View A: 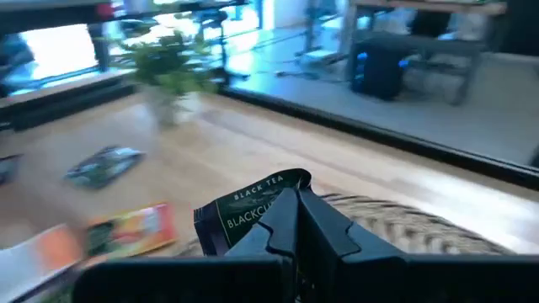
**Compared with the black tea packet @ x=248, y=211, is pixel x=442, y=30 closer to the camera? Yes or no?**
No

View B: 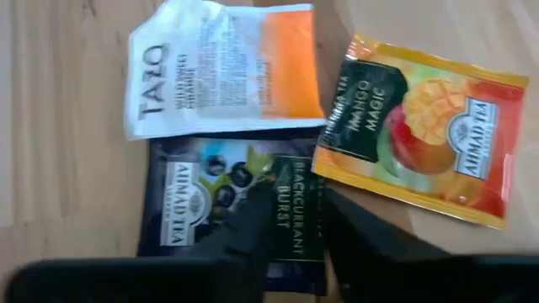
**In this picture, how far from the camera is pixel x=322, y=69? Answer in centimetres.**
Roughly 8.7 centimetres

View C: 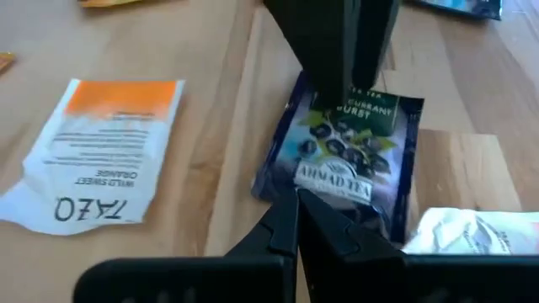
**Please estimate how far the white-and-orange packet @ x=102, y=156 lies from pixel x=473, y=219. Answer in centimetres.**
Roughly 16.0 centimetres

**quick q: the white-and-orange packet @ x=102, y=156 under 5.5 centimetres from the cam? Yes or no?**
No

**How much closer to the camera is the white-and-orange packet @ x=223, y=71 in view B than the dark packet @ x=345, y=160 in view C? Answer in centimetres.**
3.9 centimetres

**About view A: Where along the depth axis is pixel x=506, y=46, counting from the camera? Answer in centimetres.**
Roughly 321.2 centimetres

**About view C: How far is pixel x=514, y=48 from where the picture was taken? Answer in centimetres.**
Roughly 16.2 centimetres

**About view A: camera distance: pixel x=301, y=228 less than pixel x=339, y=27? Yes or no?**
Yes

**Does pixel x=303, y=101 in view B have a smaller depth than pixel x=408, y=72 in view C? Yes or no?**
Yes

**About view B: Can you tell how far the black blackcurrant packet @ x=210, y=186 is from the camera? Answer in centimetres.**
Roughly 8.2 centimetres

